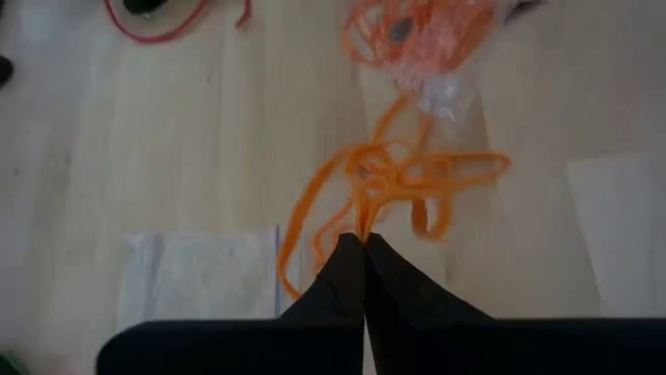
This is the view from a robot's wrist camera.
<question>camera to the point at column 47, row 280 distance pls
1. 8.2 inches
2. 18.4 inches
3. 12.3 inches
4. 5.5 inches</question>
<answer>3.</answer>
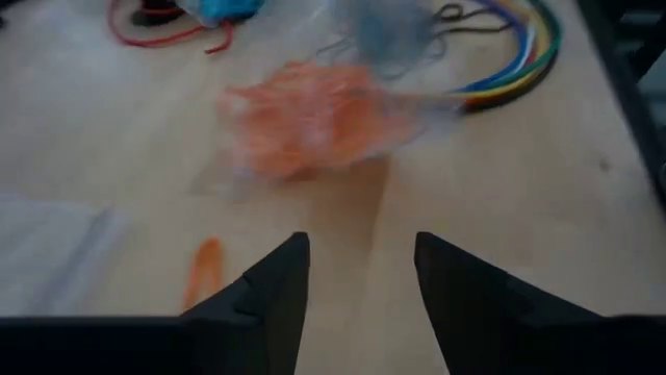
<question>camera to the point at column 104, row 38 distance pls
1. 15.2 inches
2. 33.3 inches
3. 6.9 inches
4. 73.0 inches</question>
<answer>1.</answer>
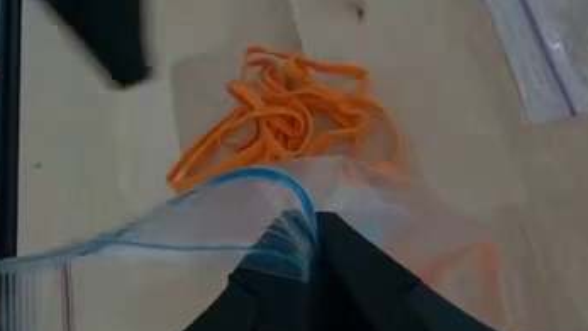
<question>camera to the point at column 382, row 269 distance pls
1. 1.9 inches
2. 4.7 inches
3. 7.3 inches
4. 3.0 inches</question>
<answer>4.</answer>
